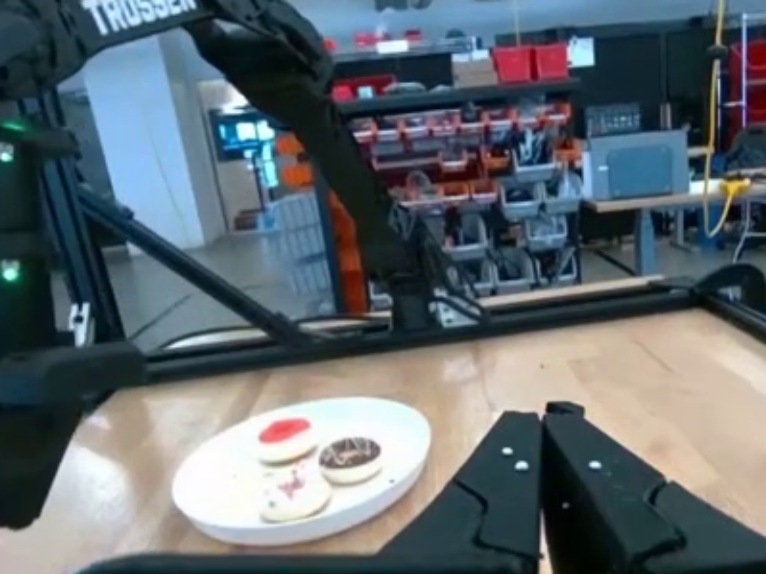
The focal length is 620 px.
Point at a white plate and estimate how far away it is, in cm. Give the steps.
Pixel: (215, 488)
Edge pixels: (174, 504), (428, 441)
Apparent size = sqrt((428 - 174)^2 + (504 - 441)^2) = 262 px
Actual size ≈ 18.1 cm
Distance from the camera = focal length * actual size / apparent size = 620 * 18.1 / 262 = 42.8 cm
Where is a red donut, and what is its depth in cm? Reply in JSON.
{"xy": [288, 429], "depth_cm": 51.2}
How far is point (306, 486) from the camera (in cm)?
44.2
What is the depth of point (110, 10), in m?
0.37
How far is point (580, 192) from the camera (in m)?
2.15
